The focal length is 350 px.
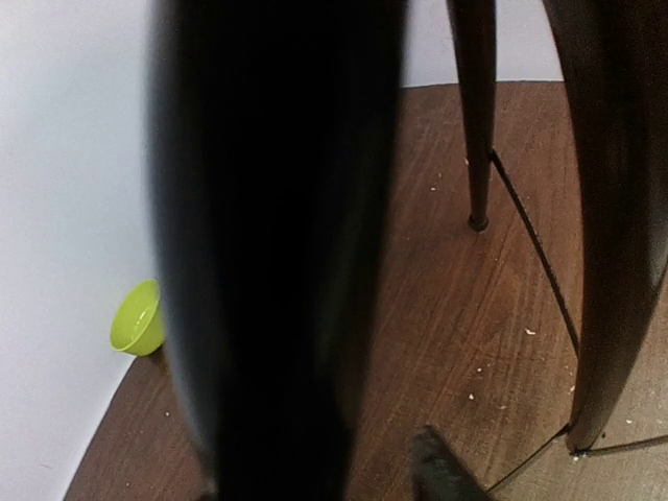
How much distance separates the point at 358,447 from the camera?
246 millimetres

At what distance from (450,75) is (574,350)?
47.5 cm

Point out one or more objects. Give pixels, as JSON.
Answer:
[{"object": "blurred black leg", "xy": [272, 262]}]

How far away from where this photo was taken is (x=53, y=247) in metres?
0.359

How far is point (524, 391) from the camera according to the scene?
0.712ft

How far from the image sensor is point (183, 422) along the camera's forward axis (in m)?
0.334

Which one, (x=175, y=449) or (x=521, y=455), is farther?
(x=175, y=449)

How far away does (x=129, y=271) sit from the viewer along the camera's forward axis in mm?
451

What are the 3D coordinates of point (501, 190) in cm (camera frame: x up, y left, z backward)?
(7.3, -16.4, -33.4)

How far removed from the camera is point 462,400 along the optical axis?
23.5cm

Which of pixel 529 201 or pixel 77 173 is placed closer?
pixel 529 201

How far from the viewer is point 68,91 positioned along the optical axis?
334mm

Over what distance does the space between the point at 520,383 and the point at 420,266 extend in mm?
144

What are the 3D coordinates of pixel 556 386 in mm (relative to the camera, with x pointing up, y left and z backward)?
(-89, -152, -208)

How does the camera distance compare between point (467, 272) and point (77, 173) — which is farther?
point (77, 173)

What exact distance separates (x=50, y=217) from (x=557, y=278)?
575mm

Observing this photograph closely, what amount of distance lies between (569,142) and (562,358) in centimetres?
25.3

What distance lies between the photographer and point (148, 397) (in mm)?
381
